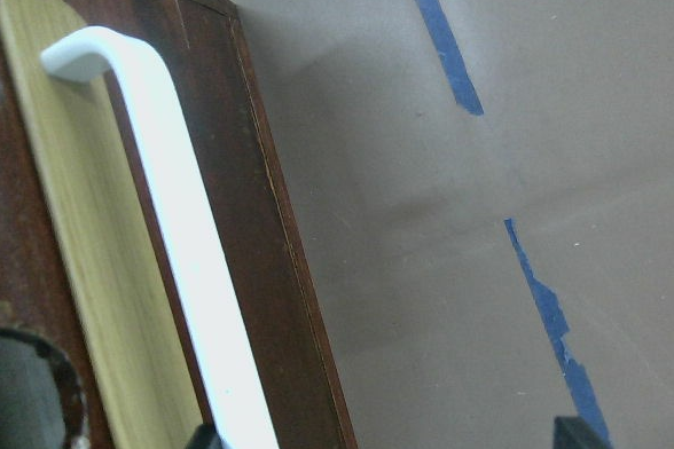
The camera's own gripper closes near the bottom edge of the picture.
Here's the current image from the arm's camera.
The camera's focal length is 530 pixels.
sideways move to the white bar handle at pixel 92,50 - left 8.5 cm
